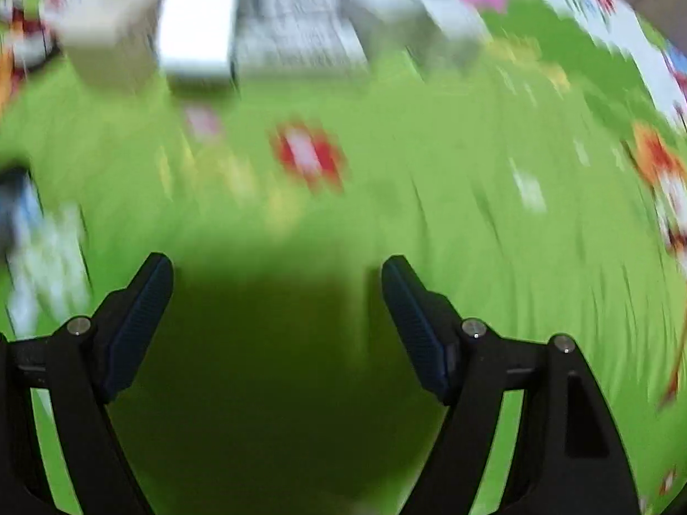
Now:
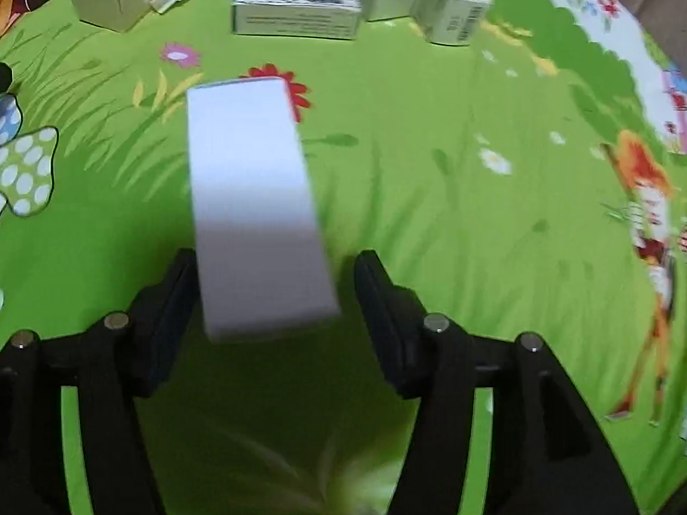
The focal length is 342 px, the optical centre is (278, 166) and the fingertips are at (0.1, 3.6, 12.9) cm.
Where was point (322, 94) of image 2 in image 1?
[344, 144]
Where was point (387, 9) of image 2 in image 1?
[390, 47]
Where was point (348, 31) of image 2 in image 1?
[356, 73]
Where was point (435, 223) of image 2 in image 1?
[481, 254]
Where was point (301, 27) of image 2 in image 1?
[309, 74]
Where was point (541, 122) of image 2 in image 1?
[560, 132]
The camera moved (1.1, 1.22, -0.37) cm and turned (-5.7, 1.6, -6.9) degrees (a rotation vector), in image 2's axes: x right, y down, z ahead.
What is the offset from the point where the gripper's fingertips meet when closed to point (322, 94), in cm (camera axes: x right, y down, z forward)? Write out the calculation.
In image 1: (344, 144)
Lens distortion: small
Without the rotation = (344, 144) rotated by (5.7, -1.6, 6.9) degrees = (339, 117)
Parallax in y = 117 - 94 = 23 px
Pixels from centre = 117 - 166 = -49 px
Depth = (focal length * move down - pixels from centre * move ahead) / parallax = (342 * 1.22 - (-49) * (-0.37)) / 23 = (417.24 - 18.13) / 23 = 399.11 / 23 = 17.4 cm
Right of the camera = (x - centre x) * depth / focal length = (322 - 278) * 17.4 / 342 = 2.2 cm
Down from the camera = (y - centre y) * depth / focal length = (94 - 166) * 17.4 / 342 = -3.7 cm
Offset = (right, down, depth) - fingertips = (2.2, -3.7, 17.4) - (0.1, 3.6, 12.9) = (2.1, -7.3, 4.5) cm
Would the fingertips close on that exact spot? no
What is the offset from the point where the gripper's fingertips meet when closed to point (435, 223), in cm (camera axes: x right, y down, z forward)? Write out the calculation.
In image 1: (481, 254)
Lens distortion: too large to triangulate
Depth by eye ≈ 14.1 cm
Right of the camera ≈ 7.1 cm
Down from the camera ≈ 2.6 cm
Offset = (right, down, depth) - fingertips = (7.1, 2.6, 14.1) - (0.1, 3.6, 12.9) = (7.0, -1.0, 1.2) cm
Would the fingertips close on that exact spot? no
